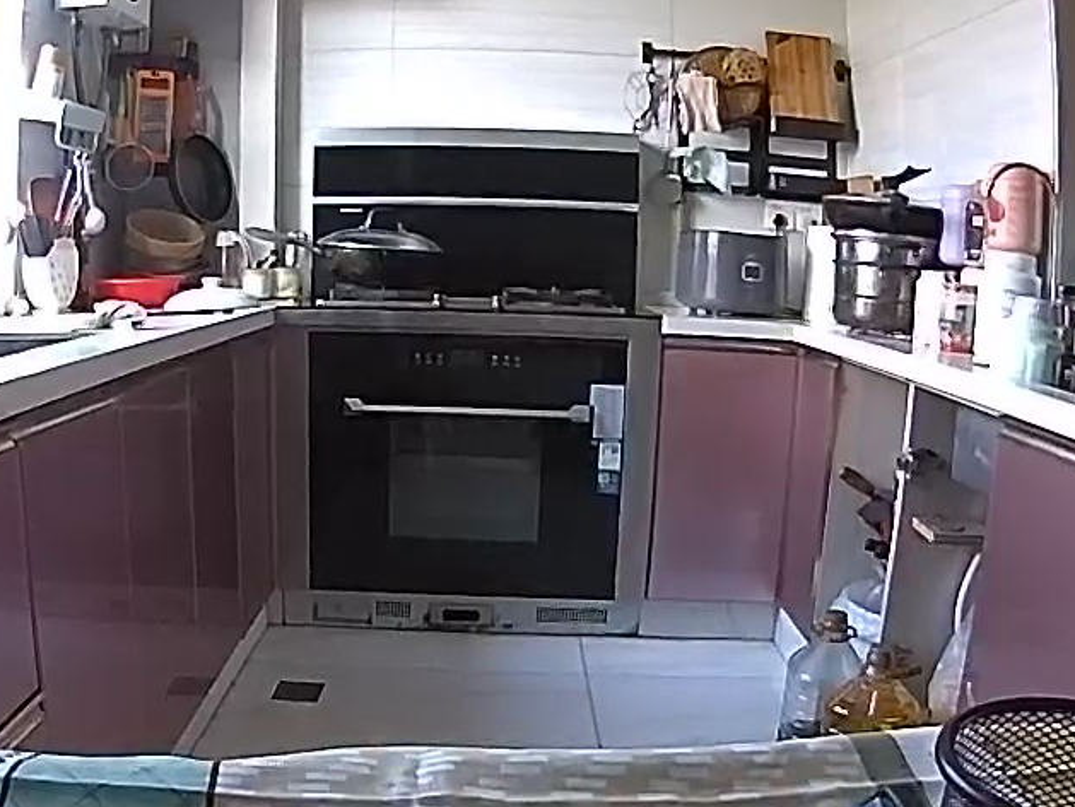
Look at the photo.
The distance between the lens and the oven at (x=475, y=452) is 8 ft.
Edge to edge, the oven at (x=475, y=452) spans 3 ft.
